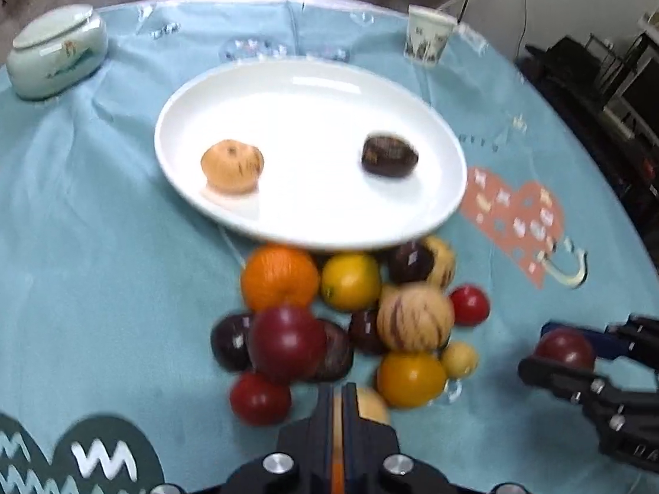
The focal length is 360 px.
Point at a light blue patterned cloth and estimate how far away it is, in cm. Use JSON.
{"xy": [37, 384], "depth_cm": 16.1}
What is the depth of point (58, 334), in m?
0.18
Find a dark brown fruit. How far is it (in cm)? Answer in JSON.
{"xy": [385, 155], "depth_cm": 27.0}
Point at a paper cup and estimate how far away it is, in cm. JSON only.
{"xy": [431, 27], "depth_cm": 38.0}
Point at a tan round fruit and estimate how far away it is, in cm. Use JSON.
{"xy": [415, 318], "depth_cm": 18.0}
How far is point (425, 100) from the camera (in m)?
0.38
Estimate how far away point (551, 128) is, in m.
0.42
